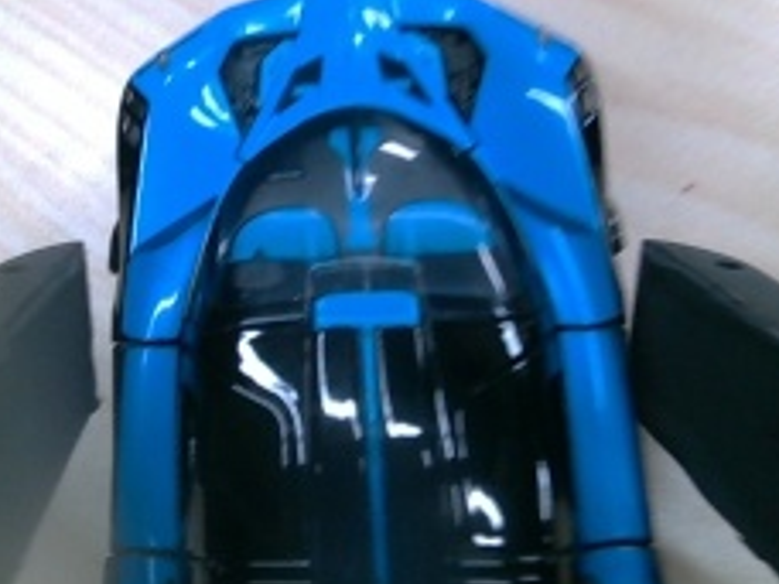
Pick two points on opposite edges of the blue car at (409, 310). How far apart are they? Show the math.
Real span ≈ 5.4 cm
Edge pixels: (117, 310), (620, 310)
Span in the image = 620 - 117 = 503 px
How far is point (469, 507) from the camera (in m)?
0.074
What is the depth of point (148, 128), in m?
0.089
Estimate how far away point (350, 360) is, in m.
0.074
